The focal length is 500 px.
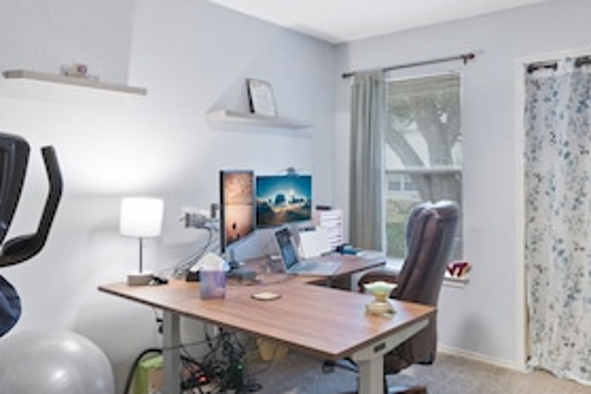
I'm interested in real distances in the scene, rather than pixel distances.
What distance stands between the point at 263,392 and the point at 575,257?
217 cm

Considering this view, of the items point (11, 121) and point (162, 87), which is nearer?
point (11, 121)

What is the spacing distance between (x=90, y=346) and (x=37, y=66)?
1.41 metres

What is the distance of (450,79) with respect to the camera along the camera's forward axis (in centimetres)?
377

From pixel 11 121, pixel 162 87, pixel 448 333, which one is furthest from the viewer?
pixel 448 333

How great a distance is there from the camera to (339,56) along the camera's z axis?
14.1 ft

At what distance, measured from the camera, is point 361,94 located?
4020 millimetres

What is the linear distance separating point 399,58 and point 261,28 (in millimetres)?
1124

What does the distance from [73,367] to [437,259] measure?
1.68 metres

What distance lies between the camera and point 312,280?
2.86 m

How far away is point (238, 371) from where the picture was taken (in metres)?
3.22

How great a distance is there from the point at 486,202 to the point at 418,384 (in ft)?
4.35

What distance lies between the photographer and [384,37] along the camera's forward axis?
402 cm

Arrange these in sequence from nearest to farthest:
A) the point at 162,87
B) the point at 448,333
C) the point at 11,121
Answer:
1. the point at 11,121
2. the point at 162,87
3. the point at 448,333

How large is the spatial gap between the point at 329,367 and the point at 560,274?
1.65m

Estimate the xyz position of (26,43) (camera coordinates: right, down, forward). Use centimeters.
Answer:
(-133, -78, 255)

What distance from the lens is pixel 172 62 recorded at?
3.18 meters

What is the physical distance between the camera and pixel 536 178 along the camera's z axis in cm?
331

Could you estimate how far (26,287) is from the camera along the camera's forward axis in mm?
2590

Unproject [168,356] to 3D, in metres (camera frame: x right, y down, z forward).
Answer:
(-0.64, 0.82, 2.69)

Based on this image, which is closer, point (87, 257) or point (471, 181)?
point (87, 257)

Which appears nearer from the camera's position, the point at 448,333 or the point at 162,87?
the point at 162,87

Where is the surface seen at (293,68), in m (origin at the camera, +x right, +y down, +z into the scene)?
(0.00, -1.04, 3.98)
